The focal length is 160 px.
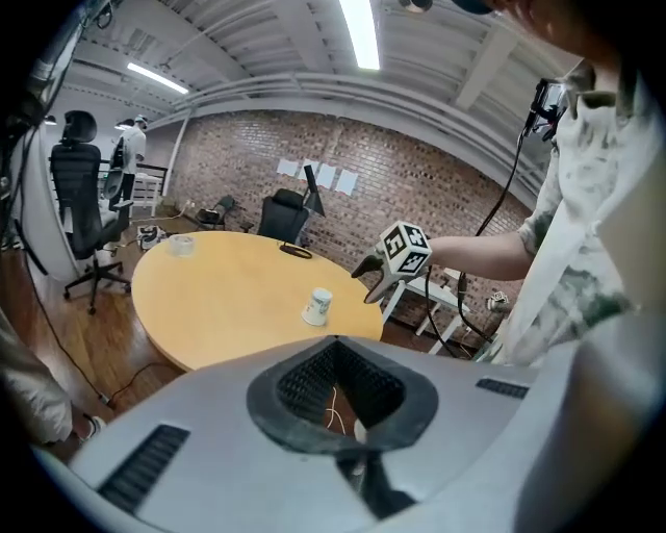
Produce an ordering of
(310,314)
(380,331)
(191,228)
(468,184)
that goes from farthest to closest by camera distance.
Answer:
(191,228), (468,184), (380,331), (310,314)

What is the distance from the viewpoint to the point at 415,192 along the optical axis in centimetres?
174.0

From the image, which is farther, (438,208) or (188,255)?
(438,208)

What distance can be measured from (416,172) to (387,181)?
1.310 feet

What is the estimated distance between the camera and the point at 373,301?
362mm

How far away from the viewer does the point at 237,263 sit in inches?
22.58

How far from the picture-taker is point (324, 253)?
2.166 meters

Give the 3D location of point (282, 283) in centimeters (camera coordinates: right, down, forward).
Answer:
(-19.6, 7.5, 57.9)

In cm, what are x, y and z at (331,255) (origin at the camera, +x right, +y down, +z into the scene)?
(-3.8, -11.5, 215.1)

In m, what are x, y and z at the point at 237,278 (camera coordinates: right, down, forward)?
(-0.328, 0.050, 0.485)

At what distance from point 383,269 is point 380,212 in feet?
5.741

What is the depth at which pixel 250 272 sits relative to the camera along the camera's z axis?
1.826ft

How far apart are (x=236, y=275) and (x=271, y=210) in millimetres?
1273

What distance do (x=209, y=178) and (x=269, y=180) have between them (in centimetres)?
146.3

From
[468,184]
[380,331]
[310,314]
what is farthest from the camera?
[468,184]

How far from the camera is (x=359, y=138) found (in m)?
1.748

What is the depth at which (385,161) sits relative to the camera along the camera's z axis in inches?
68.76

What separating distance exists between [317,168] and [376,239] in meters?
1.254

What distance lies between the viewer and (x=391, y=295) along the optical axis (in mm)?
2031

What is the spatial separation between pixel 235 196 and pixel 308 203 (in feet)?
7.137

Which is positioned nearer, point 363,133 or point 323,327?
point 323,327

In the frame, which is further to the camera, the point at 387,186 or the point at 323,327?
the point at 387,186

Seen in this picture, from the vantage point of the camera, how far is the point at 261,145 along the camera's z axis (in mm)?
2012
